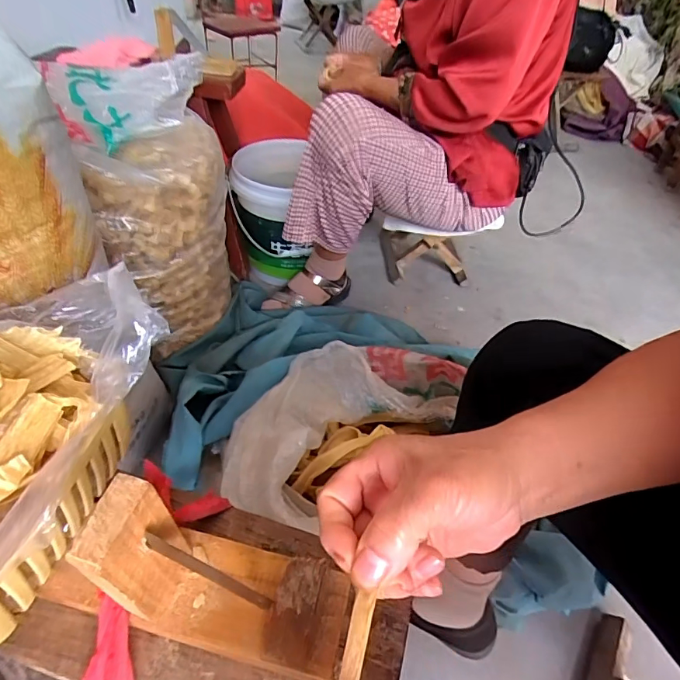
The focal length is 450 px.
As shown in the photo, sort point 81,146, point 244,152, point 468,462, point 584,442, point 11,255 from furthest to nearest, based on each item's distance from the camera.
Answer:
point 244,152 → point 81,146 → point 11,255 → point 584,442 → point 468,462

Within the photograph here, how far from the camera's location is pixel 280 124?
57.84 inches

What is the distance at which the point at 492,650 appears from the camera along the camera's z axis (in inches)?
23.16

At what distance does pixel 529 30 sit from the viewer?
70.2cm

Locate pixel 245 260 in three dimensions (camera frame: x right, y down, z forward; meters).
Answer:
(-0.222, -0.188, 1.063)

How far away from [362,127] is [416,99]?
6.35 inches

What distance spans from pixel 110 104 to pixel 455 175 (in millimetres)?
580

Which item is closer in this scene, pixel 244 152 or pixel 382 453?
pixel 382 453

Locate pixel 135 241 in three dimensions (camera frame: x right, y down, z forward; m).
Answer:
(-0.311, -0.150, 0.685)

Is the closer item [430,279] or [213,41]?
[430,279]

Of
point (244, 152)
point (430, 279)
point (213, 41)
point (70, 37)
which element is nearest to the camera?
point (244, 152)

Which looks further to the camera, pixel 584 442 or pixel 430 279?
pixel 430 279

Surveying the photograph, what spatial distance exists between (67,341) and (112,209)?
0.423 meters

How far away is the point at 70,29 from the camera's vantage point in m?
1.386

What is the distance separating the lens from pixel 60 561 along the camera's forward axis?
28.8cm

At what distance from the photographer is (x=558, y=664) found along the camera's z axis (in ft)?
1.887

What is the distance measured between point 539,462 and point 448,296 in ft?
2.984

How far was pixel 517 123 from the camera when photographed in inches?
32.58

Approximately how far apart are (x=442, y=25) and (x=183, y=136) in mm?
478

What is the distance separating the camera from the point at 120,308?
1.003 feet

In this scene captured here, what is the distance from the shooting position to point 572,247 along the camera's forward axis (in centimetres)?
126.6

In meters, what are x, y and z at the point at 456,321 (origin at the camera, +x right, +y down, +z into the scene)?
(0.270, -0.042, 1.050)

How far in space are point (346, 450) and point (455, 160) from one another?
560 millimetres
